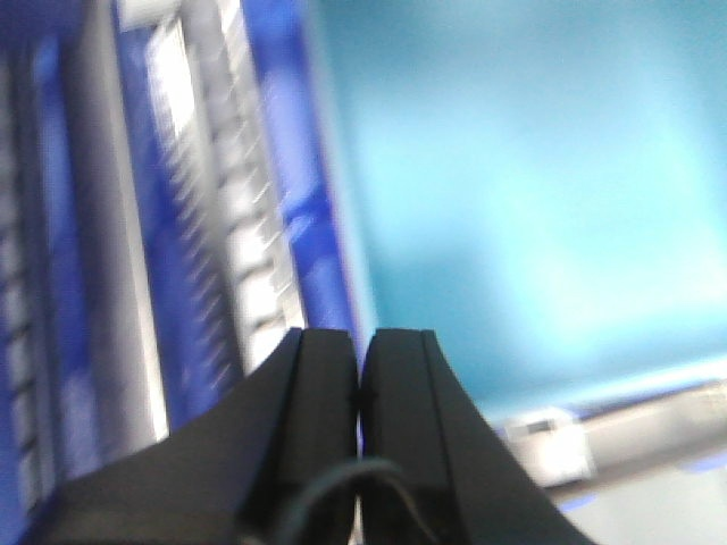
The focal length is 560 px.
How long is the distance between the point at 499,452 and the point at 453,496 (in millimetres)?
13

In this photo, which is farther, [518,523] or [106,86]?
[106,86]

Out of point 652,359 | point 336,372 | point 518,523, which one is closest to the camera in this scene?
point 518,523

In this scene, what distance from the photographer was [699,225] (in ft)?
0.935

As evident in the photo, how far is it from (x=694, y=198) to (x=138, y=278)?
0.304 metres

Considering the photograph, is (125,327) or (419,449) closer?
(419,449)

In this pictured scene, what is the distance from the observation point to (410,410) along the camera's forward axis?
86mm

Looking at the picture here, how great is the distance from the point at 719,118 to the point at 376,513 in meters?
0.293

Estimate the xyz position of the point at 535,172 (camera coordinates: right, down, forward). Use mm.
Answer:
(96, -39, 290)

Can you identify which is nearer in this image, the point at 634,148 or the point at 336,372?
the point at 336,372

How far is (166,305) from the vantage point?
13.16 inches

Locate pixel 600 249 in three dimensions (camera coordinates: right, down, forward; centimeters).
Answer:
(12.6, 0.1, 28.3)

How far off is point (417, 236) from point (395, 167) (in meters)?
0.039

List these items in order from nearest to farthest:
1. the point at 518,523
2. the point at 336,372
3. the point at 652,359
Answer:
the point at 518,523 < the point at 336,372 < the point at 652,359

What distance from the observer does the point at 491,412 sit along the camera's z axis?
25.7 cm

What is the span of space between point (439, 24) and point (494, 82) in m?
0.044

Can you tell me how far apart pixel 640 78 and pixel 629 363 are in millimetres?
148

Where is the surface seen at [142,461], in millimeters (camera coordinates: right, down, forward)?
(-24, 25, 67)

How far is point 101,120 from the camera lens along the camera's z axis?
354 millimetres

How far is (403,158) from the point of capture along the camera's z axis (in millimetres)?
293

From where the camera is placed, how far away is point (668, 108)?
0.966ft

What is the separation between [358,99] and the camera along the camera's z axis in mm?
300

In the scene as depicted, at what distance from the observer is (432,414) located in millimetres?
86
